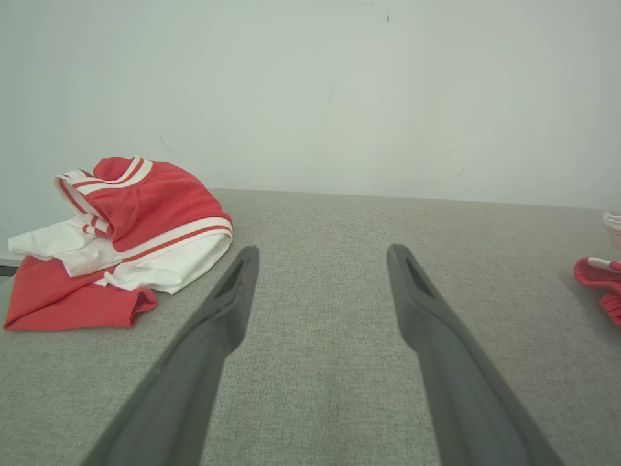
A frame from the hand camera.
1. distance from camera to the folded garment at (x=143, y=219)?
11.1 inches
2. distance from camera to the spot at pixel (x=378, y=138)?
23.9 inches
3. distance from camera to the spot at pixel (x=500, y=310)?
10.1 inches
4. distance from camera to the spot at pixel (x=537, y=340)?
9.1 inches
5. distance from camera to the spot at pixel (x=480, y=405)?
2.3 inches
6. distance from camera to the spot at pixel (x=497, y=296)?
10.6 inches
